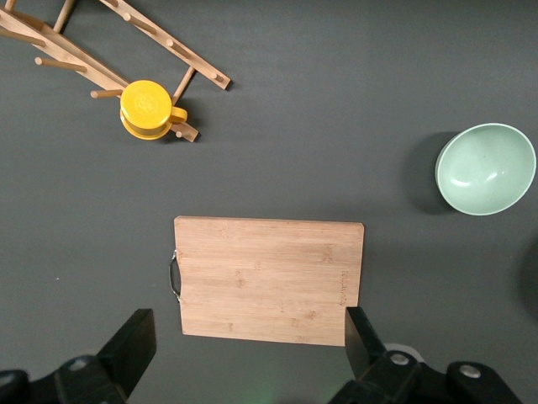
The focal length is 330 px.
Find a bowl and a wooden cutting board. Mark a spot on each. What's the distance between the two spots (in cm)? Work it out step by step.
Bowl: pixel (486, 166), depth: about 50.8 cm
Wooden cutting board: pixel (262, 279), depth: about 59.1 cm
Gap in the image plane: about 40.5 cm
Depth gap = 59.1 - 50.8 = 8.3 cm
Distance = sqrt(gap in the image plane^2 + depth gap^2) = sqrt(40.5^2 + 8.3^2) = 41.3 cm
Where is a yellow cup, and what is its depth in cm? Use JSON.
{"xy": [148, 114], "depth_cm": 44.5}
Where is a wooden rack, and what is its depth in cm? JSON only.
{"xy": [21, 27], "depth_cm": 47.2}
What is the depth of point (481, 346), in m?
0.595
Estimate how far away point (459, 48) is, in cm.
48.4
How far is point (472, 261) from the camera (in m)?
0.559
